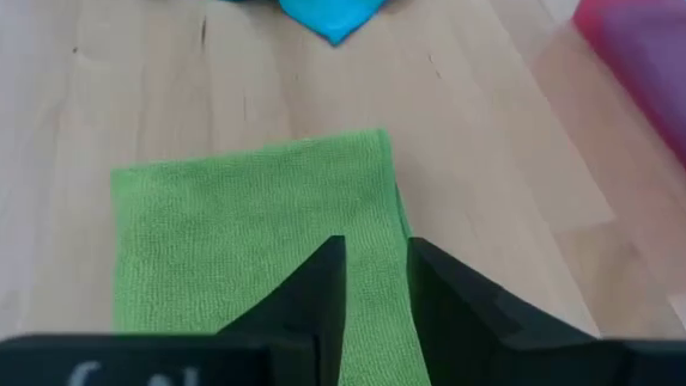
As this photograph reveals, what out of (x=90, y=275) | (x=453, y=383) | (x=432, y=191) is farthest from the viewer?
(x=432, y=191)

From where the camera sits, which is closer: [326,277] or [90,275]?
[326,277]

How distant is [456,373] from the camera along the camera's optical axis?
2.90 inches

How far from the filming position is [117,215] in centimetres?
20.9

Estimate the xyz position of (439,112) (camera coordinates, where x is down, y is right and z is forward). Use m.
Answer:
(-0.055, 0.066, 0.264)

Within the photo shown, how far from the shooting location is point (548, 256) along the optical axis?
0.220 metres

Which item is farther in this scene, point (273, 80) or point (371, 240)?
point (273, 80)

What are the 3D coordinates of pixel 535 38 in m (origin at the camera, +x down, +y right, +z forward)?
(-0.124, 0.155, 0.310)

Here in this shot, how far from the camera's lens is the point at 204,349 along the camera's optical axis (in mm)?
35

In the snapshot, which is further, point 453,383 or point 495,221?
point 495,221

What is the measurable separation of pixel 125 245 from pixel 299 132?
11.8 cm

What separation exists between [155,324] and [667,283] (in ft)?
0.903

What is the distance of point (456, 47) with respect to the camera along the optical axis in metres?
0.298

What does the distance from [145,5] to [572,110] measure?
32.5cm

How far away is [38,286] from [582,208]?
30.3cm

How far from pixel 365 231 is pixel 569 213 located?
0.126m

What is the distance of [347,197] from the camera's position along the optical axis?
226mm

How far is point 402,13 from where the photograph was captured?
0.311 m

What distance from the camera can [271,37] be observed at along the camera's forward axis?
28.5cm

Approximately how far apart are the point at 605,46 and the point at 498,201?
17.7cm

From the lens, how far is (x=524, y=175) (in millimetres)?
246

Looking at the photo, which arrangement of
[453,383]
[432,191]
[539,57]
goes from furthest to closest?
[539,57]
[432,191]
[453,383]

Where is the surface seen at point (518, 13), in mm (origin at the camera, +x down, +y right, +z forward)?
(-151, 148, 324)
